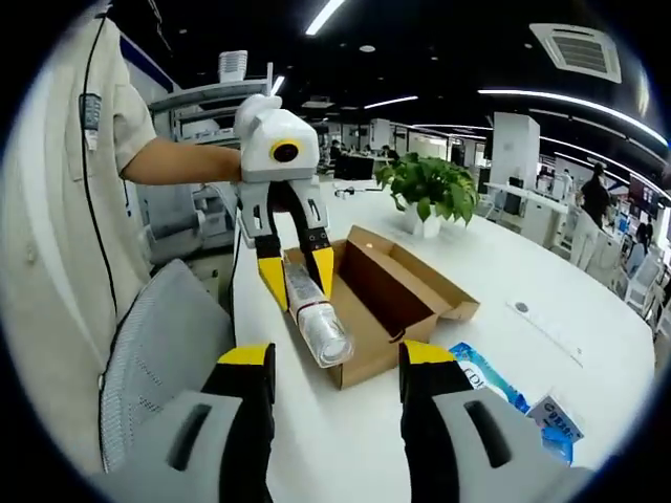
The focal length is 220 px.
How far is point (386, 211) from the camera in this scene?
103.2cm

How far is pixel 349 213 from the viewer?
0.994 m

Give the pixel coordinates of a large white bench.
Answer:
(587,314)

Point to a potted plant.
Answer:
(430, 189)

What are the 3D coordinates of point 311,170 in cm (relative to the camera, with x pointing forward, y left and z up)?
(21.1, 2.5, 7.7)

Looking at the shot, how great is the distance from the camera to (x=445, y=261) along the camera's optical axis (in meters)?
0.593

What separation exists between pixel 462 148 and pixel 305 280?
6.631 m

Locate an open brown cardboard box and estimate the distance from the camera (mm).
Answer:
[393, 304], 370 mm

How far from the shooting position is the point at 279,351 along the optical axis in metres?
0.328

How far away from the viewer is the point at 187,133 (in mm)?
2891

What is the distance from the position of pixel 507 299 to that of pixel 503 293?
2.3cm

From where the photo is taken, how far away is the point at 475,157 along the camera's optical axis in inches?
189.94

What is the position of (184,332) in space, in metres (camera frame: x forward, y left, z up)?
(0.246, 0.220, -0.123)

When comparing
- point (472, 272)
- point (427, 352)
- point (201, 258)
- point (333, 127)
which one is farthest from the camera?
point (333, 127)

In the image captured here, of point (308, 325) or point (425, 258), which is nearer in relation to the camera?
point (308, 325)

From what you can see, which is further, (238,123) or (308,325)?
(238,123)

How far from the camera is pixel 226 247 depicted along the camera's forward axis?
7.661ft

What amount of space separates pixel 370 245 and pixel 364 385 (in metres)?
0.352

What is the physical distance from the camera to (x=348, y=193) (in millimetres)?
1362

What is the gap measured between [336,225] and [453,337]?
610 mm
